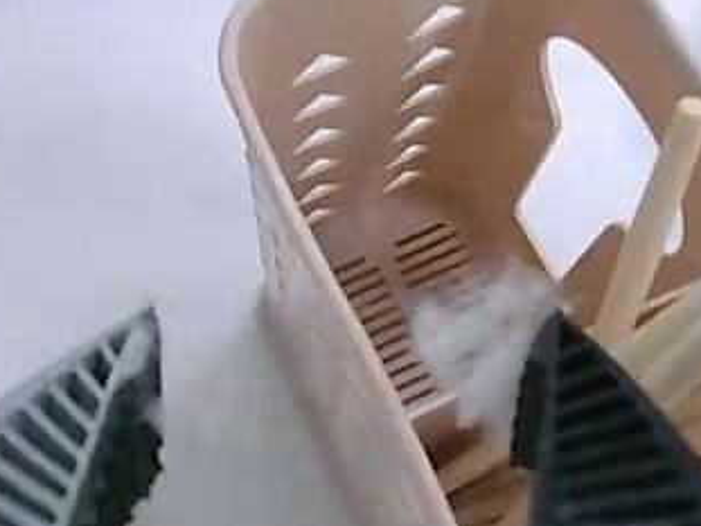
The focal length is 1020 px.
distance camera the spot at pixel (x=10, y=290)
320 millimeters
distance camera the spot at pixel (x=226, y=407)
317 millimeters
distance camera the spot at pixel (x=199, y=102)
346 millimeters
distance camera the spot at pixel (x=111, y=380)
116 millimeters
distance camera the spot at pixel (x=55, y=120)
340 millimeters
